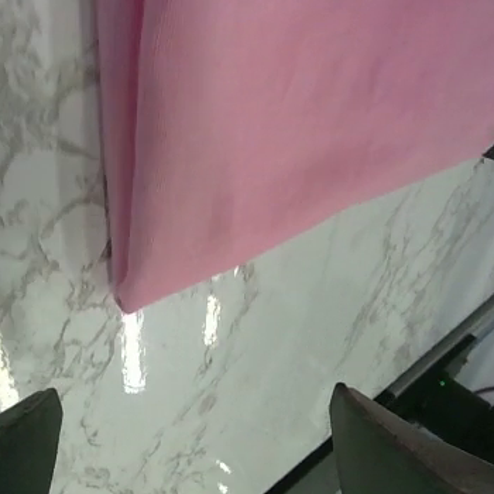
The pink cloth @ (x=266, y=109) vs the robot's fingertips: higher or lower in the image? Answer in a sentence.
In the image, the pink cloth @ (x=266, y=109) appears higher than the robot's fingertips.
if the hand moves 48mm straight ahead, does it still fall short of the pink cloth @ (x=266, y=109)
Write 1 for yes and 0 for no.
1
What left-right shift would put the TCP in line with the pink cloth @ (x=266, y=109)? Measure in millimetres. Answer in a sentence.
The sideways correction needed to align the end effector with the pink cloth @ (x=266, y=109) is 23mm to the right.
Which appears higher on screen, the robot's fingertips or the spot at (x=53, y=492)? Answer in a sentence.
In the photo, the robot's fingertips appear higher than the spot at (x=53, y=492).
